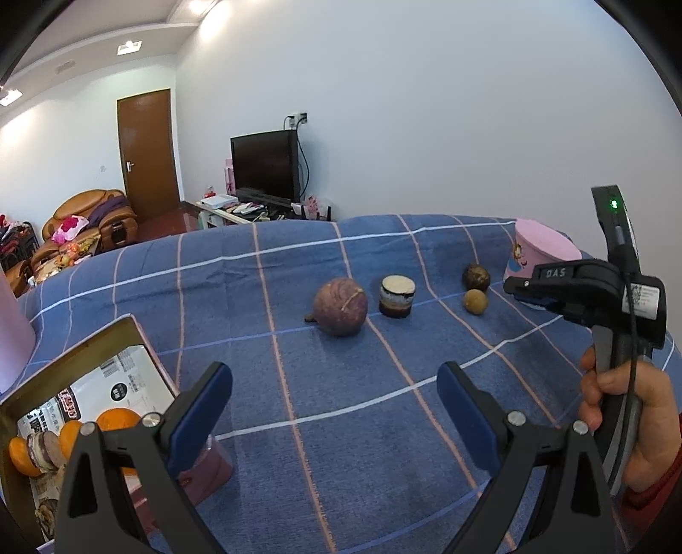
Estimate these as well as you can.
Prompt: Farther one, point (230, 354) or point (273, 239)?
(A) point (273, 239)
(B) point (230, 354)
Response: A

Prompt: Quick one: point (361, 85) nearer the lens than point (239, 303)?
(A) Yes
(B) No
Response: B

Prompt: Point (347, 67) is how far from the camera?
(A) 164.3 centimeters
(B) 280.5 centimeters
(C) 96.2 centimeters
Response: C

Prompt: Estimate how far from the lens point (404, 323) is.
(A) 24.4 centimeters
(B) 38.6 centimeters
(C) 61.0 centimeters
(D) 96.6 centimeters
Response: A

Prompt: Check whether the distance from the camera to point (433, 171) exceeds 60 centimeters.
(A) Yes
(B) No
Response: A

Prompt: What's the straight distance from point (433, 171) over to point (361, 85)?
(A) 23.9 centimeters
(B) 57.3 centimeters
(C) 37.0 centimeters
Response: B

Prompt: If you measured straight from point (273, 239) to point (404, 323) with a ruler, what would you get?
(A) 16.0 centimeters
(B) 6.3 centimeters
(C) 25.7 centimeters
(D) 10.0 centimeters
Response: A

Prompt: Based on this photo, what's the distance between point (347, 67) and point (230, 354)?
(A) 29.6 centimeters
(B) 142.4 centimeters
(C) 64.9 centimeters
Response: B

